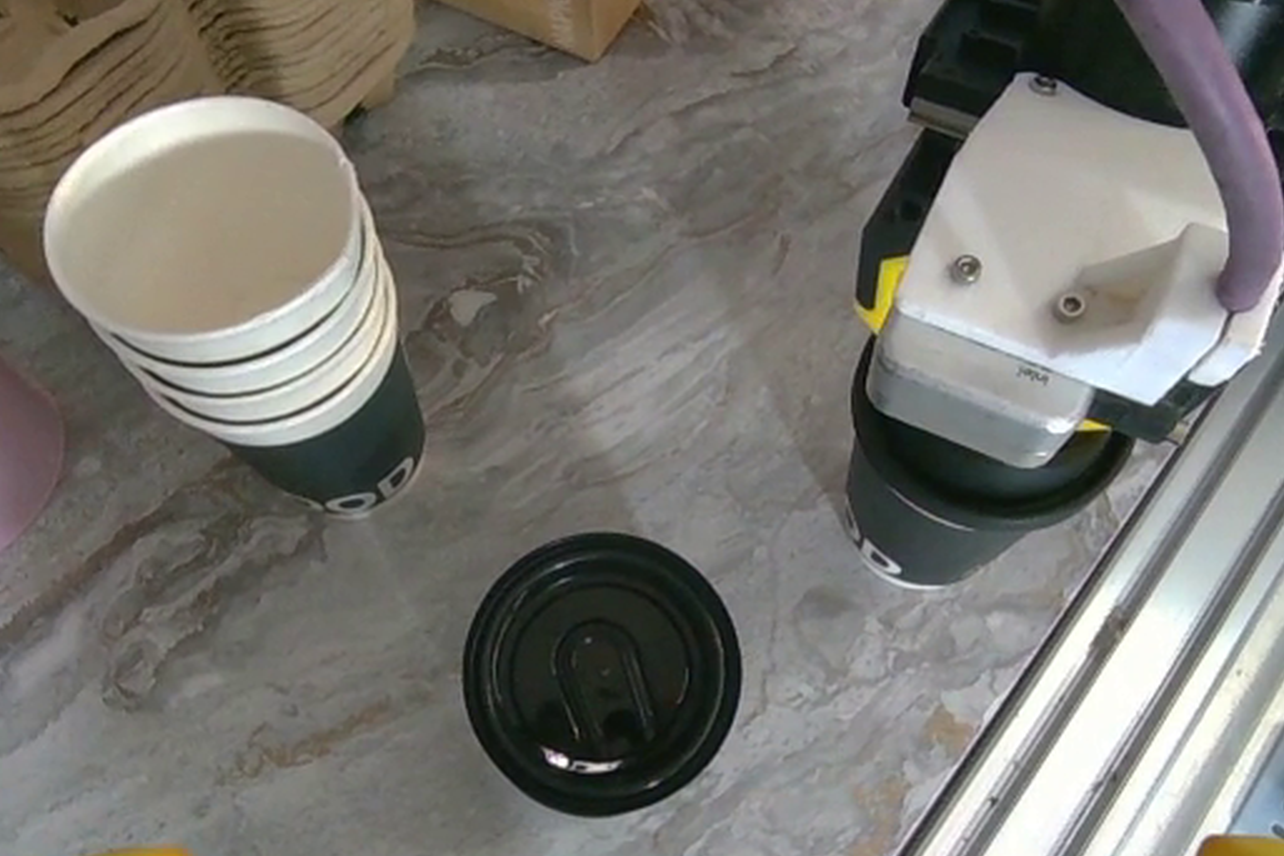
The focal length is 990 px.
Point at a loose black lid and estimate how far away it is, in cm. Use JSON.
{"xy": [604, 677], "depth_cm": 33.1}
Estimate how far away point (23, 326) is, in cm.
44.8
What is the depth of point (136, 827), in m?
0.37
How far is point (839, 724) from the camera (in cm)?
38.7
